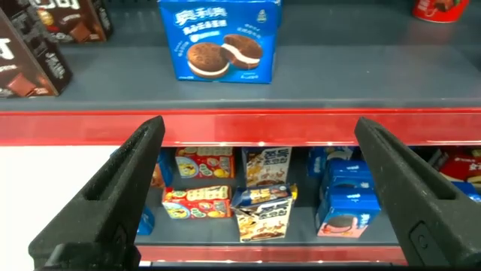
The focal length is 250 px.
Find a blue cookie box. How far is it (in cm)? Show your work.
Pixel: (219, 39)
Edges: (167, 41), (275, 41)
Size in the image = 275 - 167 = 108 px
Physical size: about 10.9 cm
Distance = focal length * physical size / size in the image = 250 * 10.9 / 108 = 25.2 cm
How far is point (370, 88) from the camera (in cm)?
26.4
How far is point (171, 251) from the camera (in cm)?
55.9
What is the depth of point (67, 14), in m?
0.328
